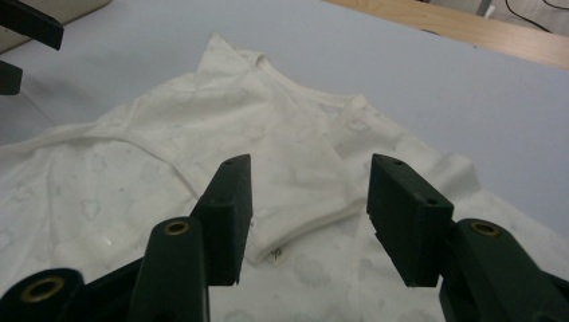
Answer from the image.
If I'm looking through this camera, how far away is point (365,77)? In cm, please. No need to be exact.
26
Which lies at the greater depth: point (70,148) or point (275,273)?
point (70,148)
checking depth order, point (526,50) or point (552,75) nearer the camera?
point (552,75)
